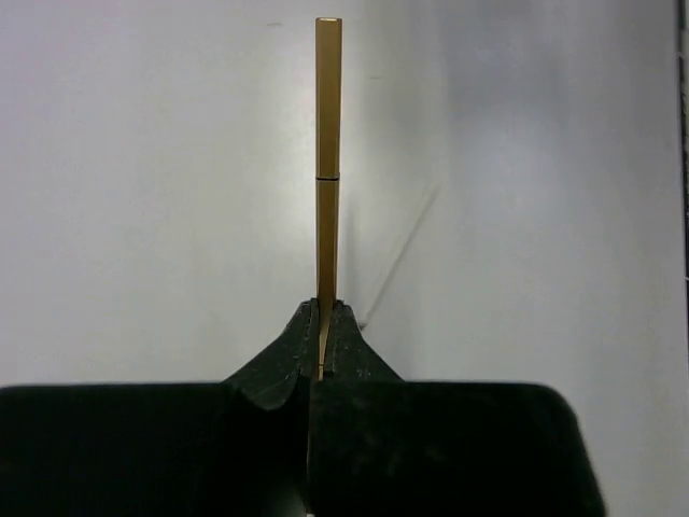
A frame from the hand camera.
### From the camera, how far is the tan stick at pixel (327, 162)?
Around 11.7 centimetres

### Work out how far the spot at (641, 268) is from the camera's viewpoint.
Around 30.3 centimetres

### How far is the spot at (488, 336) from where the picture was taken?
Around 30.2 centimetres

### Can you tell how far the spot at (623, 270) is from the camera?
Around 30.3 centimetres

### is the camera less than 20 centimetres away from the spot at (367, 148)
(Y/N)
N

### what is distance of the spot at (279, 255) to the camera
Around 29.9 centimetres

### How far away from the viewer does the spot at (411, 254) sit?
Around 30.0 centimetres

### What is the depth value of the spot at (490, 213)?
Around 30.0 centimetres

